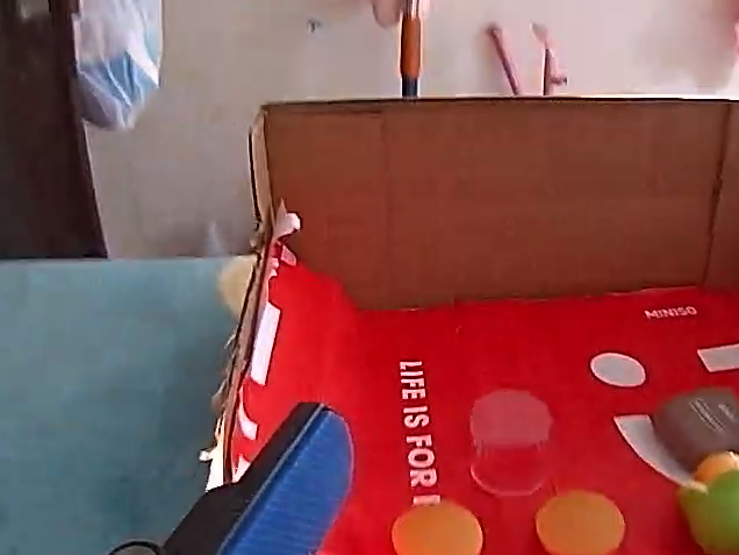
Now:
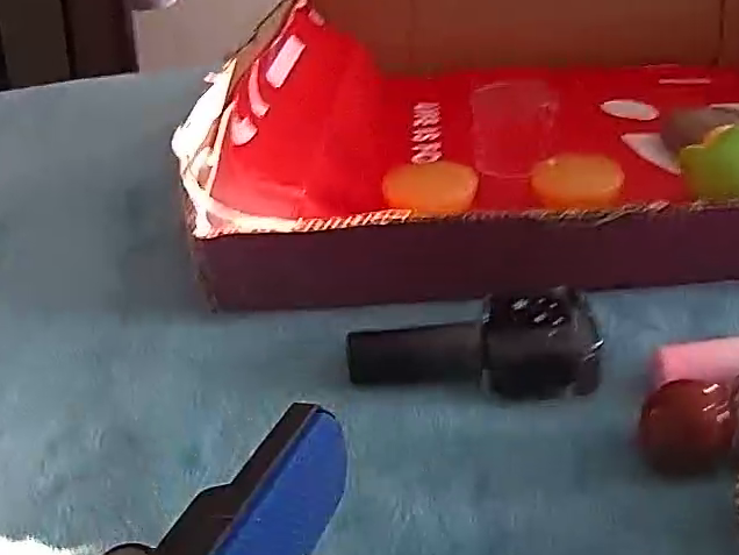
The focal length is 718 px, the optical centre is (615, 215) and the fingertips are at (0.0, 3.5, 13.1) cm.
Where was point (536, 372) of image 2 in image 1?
out of view
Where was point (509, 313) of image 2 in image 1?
out of view
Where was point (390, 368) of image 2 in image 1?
out of view
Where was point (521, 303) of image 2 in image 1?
out of view
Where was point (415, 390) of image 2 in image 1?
out of view
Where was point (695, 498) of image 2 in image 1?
out of view
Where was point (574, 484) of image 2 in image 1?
out of view
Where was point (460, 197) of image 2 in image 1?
out of view
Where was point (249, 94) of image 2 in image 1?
[239, 428]
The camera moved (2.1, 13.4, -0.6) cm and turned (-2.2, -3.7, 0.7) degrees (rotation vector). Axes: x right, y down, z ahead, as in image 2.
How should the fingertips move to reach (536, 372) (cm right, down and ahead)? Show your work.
In image 1: out of view, so can't triangulate
Depth by eye ~ 20.1 cm
Right of the camera = (x - centre x) * depth / focal length = (536 - 615) * 20.1 / 718 = -2.2 cm
Down from the camera = (y - centre y) * depth / focal length = (372 - 215) * 20.1 / 718 = 4.4 cm
Offset = (right, down, depth) - fingertips = (-2.2, 4.4, 20.1) - (0.0, 3.5, 13.1) = (-2.2, 0.9, 7.0) cm
Between the fingers? no
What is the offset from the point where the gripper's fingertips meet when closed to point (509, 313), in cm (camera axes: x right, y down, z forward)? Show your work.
In image 1: out of view, so can't triangulate
Depth by eye ~ 21.4 cm
Right of the camera = (x - centre x) * depth / focal length = (509 - 615) * 21.4 / 718 = -3.2 cm
Down from the camera = (y - centre y) * depth / focal length = (313 - 215) * 21.4 / 718 = 2.9 cm
Offset = (right, down, depth) - fingertips = (-3.2, 2.9, 21.4) - (0.0, 3.5, 13.1) = (-3.2, -0.6, 8.3) cm
Between the fingers? no
